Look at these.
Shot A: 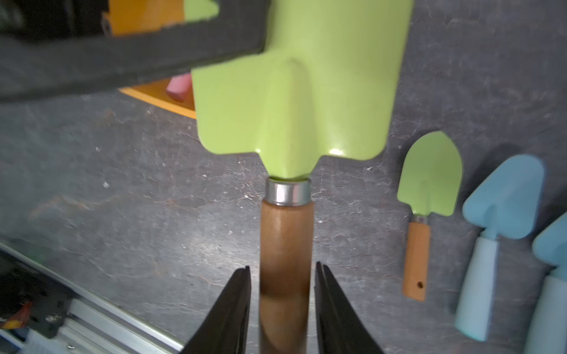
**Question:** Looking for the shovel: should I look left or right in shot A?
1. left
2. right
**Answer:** 2

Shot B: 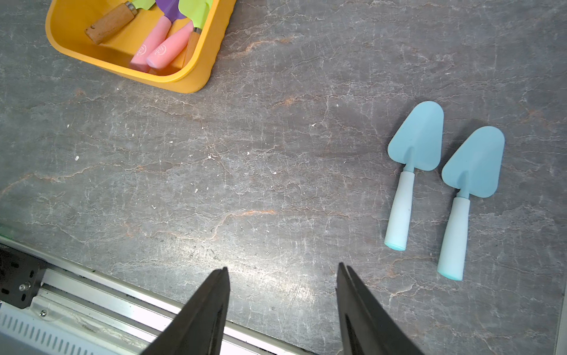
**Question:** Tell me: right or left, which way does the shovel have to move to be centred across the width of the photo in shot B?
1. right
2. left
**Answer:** 2

